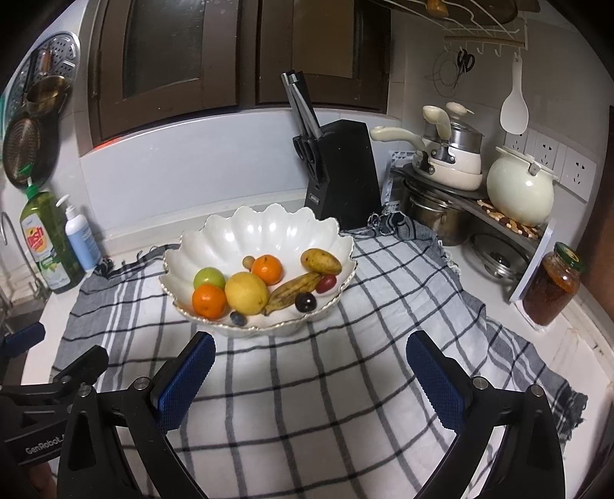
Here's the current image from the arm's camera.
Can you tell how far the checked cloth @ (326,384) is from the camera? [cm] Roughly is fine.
24 centimetres.
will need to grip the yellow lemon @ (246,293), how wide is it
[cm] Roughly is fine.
6 centimetres.
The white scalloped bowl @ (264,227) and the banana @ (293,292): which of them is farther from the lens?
The white scalloped bowl.
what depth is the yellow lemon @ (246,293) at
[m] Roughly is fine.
0.28 metres.
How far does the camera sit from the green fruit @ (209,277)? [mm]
303 millimetres.
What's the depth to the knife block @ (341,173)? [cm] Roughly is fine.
42 centimetres.
